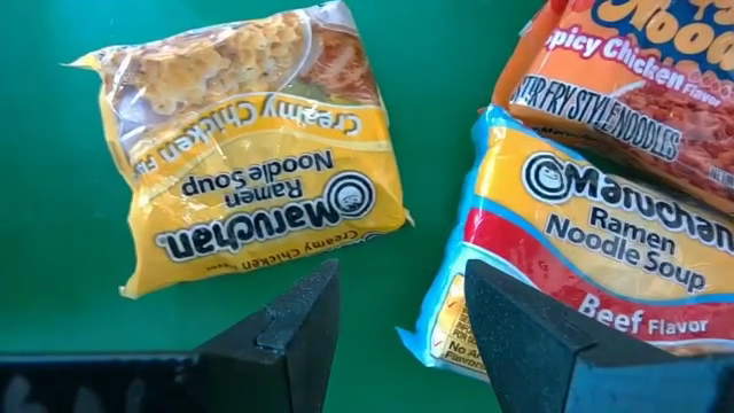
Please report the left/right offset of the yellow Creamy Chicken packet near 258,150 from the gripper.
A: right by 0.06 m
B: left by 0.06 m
B
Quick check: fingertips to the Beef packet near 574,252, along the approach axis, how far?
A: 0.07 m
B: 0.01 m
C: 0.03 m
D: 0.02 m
C
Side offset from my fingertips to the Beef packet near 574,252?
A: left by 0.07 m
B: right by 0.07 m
B
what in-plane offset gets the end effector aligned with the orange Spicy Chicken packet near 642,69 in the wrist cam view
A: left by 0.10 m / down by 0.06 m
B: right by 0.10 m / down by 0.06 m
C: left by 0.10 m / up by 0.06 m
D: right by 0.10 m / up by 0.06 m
D
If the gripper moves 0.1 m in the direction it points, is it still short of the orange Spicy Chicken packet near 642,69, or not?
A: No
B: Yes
A
